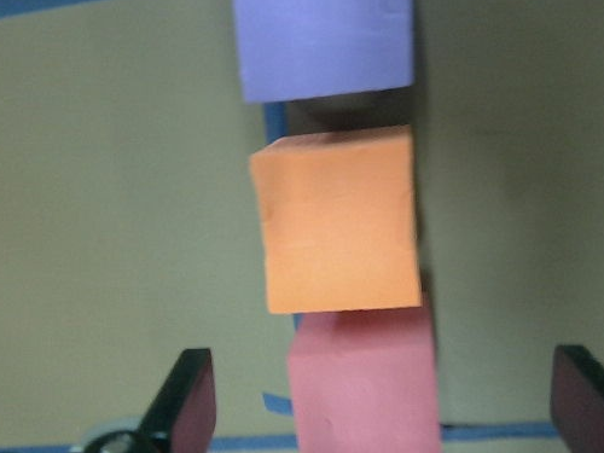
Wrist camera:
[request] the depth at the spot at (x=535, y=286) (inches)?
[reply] Somewhere near 10.3 inches.
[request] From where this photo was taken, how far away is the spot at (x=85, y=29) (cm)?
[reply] It's about 26.6 centimeters away.
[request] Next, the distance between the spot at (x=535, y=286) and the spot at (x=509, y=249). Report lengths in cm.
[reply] Somewhere around 2.3 centimeters.
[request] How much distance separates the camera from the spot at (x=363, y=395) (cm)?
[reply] The depth is 21.2 centimeters.
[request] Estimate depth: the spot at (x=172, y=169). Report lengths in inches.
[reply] The spot at (x=172, y=169) sits about 10.9 inches away.
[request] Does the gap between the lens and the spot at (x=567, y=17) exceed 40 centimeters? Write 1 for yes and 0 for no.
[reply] 0
